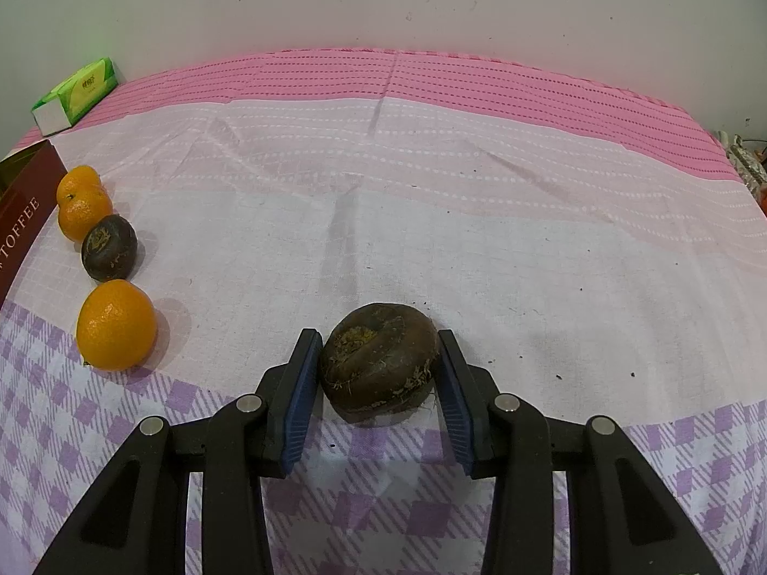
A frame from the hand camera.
### Which object has the greater depth, the brown fruit at (381, 365) or the table at (487, 240)?
The table.

### Find the true width of the brown fruit at (381, 365). No need to be exact.
About 4 cm.

### The brown fruit at (381, 365) from the table at (487, 240), distance? No need to be exact.
About 9 cm.

